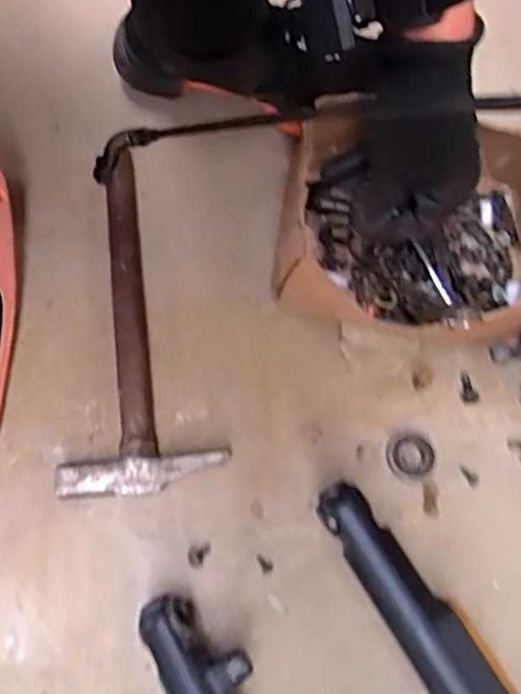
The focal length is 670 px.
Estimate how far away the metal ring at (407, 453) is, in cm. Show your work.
Edges: (385, 455), (435, 455)
Physical size ≈ 3.6 cm
Size in pixels = 435 - 385 = 50 px
Depth = focal length * physical size / size in pixels = 670 * 3.6 / 50 = 48.2 cm
